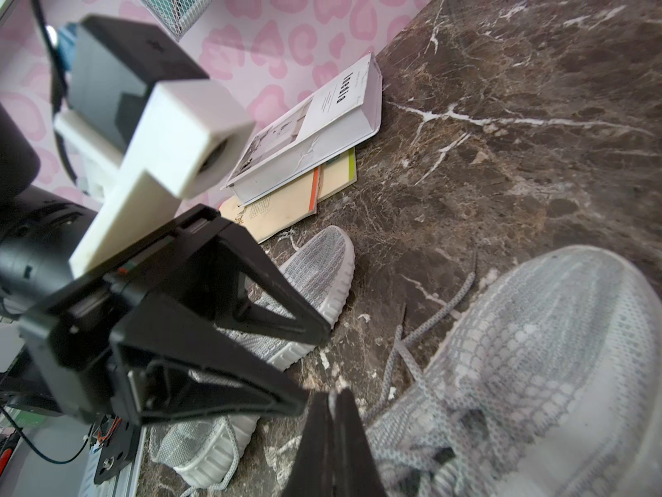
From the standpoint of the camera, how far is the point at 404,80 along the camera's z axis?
415 mm

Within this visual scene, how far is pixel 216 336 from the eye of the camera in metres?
0.114

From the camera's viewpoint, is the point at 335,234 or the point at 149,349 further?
the point at 335,234

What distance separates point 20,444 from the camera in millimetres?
584

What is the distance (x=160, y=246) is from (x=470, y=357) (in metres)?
0.162

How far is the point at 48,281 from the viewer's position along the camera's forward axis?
0.397ft

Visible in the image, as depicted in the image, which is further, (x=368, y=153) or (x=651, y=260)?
(x=368, y=153)

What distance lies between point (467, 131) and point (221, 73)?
44.4 cm

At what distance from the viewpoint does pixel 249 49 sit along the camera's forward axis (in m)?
0.499

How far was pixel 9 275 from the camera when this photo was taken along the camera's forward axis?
4.86 inches

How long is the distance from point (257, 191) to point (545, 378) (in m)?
0.417

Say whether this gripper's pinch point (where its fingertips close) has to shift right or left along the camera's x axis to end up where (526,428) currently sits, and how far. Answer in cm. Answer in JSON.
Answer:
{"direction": "right", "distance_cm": 8.4}

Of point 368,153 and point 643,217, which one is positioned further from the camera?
point 368,153

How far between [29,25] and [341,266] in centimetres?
57.4

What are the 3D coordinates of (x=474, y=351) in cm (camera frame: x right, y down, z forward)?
(7.4, 5.0, 14.4)

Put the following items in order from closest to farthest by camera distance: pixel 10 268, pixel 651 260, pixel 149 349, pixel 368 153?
pixel 149 349 < pixel 10 268 < pixel 651 260 < pixel 368 153

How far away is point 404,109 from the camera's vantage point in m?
0.376

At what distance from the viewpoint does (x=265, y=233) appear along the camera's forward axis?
40.7cm

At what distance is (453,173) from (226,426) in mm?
292

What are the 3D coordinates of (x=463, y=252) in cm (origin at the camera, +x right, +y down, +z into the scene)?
(10.6, 0.3, 22.4)

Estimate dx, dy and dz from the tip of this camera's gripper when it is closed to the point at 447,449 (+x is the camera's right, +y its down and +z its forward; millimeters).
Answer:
(52, 32, 28)

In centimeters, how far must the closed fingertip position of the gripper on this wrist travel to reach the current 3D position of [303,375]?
17.0

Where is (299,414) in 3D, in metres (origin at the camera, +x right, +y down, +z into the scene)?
(-0.014, 0.069, 0.123)

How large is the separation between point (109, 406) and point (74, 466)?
0.472 m

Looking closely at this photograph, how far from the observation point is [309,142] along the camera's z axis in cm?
38.1

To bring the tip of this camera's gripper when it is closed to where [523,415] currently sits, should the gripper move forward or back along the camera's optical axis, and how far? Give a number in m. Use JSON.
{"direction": "forward", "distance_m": 0.028}

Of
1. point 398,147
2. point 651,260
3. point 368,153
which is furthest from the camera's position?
point 368,153
